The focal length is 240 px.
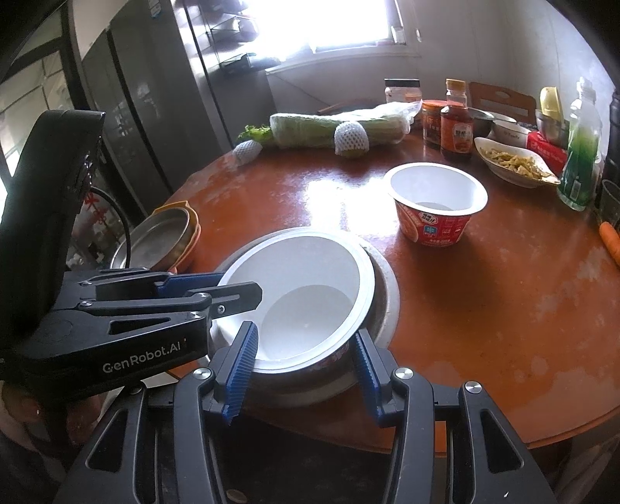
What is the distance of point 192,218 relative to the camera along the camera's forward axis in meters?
0.273

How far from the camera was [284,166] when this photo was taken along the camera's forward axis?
0.441 metres

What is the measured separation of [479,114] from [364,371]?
0.713 metres

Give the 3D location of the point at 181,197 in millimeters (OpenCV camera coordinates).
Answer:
(-275, -150, 466)

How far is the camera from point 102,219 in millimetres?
1204

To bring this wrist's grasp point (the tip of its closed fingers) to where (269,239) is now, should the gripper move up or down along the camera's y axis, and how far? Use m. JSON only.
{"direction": "up", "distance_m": 0.056}

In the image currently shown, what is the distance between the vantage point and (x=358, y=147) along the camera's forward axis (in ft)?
1.185

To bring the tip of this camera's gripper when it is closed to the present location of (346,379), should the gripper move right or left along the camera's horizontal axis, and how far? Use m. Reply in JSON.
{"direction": "right", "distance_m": 0.020}

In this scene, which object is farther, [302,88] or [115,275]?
[302,88]

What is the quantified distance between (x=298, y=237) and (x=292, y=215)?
0.455 ft

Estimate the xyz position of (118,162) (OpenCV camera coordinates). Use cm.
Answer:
(-125.3, -69.0, 112.4)

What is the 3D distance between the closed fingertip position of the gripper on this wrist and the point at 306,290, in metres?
0.061

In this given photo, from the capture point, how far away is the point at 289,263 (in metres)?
0.185

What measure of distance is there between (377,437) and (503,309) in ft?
0.482

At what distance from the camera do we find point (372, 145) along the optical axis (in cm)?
41.8

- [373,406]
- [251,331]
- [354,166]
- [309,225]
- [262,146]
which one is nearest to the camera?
[373,406]

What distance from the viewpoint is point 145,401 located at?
0.059 metres

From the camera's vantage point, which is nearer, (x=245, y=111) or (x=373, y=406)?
(x=373, y=406)

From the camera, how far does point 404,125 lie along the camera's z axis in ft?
1.195

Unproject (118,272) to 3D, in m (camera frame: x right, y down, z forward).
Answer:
(-0.128, 0.005, 0.127)

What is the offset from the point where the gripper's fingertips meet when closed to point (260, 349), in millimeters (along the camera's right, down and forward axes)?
(-33, 22, 30)

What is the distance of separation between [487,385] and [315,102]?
1.535 metres

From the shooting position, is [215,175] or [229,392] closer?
[229,392]

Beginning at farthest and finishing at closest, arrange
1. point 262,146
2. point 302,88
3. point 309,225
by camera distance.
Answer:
point 302,88 → point 262,146 → point 309,225

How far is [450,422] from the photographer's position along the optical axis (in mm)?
61

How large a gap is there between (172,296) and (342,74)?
1465mm

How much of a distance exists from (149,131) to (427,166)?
1295mm
